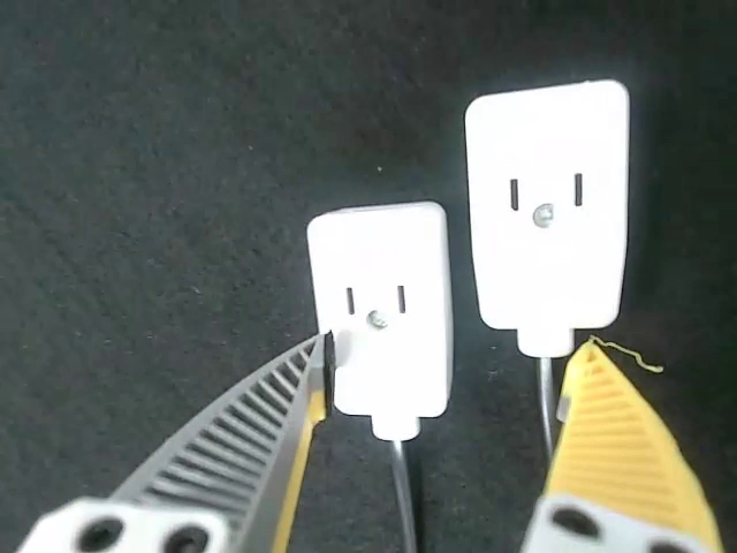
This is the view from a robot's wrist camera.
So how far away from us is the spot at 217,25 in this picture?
7in
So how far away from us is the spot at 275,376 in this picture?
4in
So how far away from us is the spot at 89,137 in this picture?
8in
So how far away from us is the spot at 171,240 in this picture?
8in
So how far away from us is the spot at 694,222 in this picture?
5in
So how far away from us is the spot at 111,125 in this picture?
8in
